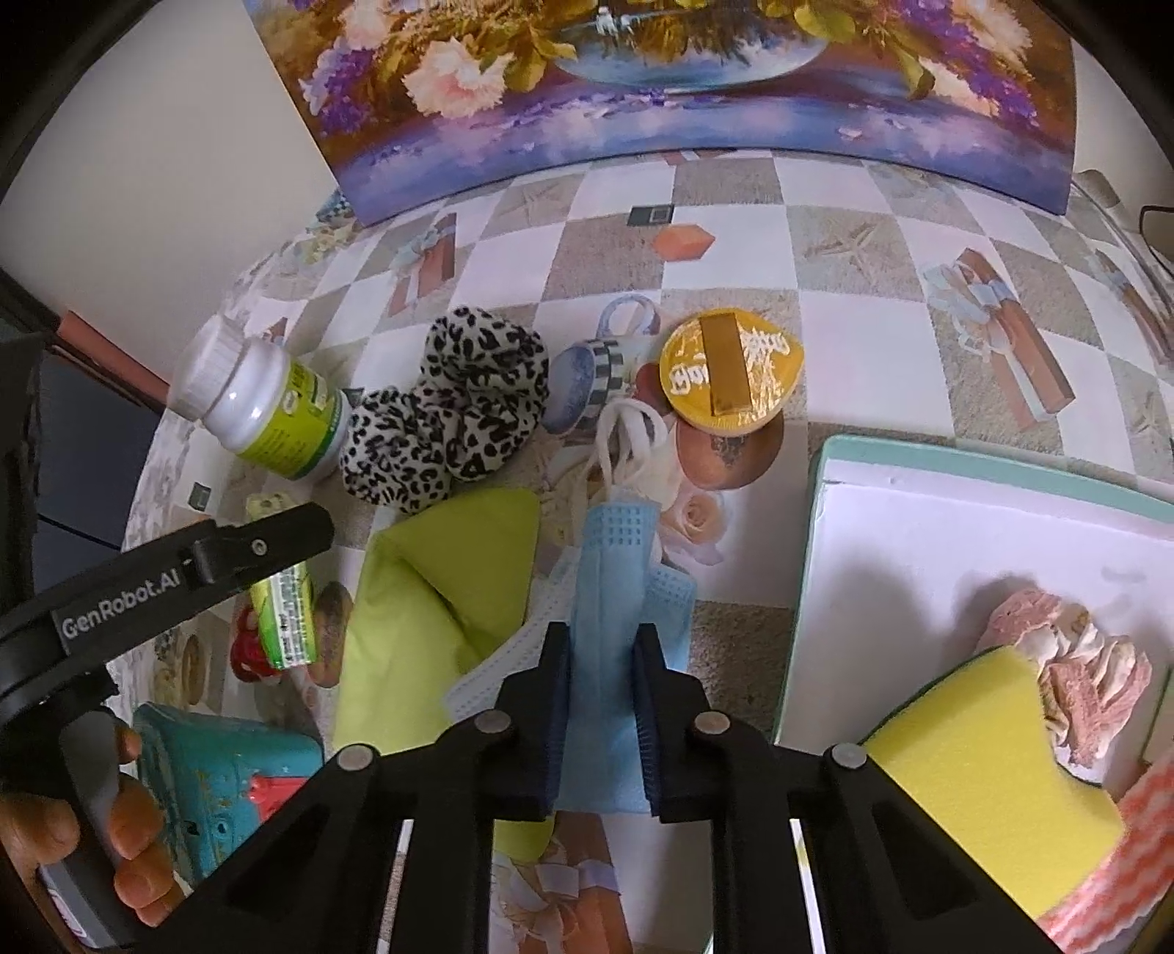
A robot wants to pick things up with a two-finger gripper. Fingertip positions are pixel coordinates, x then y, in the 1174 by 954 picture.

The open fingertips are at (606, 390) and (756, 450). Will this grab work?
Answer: No

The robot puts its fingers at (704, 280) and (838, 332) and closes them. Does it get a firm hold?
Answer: No

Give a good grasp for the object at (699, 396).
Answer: [[638, 386], [828, 376]]

